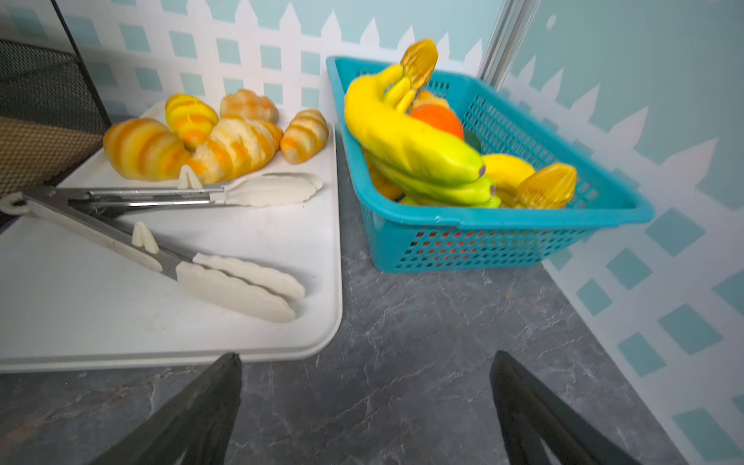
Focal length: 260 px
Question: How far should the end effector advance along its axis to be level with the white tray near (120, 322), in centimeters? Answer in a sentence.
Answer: The forward distance from the fingertips along the tool axis to the white tray near (120, 322) is 7.4 cm.

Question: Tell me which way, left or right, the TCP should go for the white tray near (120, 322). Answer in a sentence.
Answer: To reach the white tray near (120, 322), the hand has to go left.

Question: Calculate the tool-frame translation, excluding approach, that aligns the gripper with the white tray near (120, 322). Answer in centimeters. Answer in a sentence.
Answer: The in-plane displacement from the gripper axis to the white tray near (120, 322) amounts to 17.1 cm left and 5.4 cm down.

